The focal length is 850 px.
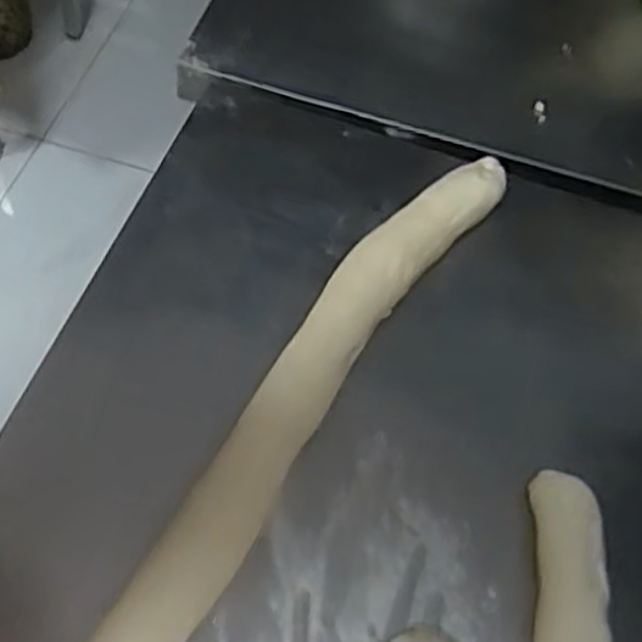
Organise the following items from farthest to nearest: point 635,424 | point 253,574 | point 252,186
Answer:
point 635,424, point 252,186, point 253,574

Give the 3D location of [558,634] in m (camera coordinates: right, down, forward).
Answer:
(0.135, 0.178, 0.506)

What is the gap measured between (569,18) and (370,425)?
0.535 meters

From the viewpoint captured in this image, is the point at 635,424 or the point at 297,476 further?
the point at 635,424

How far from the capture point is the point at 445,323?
2.052 ft

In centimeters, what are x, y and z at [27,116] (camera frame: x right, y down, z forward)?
(-66.4, -46.4, 185.6)

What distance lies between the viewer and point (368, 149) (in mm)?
724

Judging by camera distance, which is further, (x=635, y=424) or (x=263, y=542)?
(x=635, y=424)

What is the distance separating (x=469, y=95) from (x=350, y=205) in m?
0.314

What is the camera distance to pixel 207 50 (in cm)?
75.2

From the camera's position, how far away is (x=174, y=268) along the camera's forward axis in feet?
2.019

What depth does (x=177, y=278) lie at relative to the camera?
2.015ft

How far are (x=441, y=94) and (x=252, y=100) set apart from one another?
0.273m

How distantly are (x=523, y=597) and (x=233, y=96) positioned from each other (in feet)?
1.506

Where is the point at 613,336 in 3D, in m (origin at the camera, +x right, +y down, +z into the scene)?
(0.282, 0.014, 0.847)

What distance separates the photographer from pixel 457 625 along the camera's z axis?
0.528 metres

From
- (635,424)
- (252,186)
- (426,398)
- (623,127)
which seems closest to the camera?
(426,398)

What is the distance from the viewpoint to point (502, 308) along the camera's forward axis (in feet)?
2.086

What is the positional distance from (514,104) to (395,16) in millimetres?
158

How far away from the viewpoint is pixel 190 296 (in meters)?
0.608

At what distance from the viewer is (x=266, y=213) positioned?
2.185ft

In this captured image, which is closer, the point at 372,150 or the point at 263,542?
the point at 263,542

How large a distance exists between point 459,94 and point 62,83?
1.210m
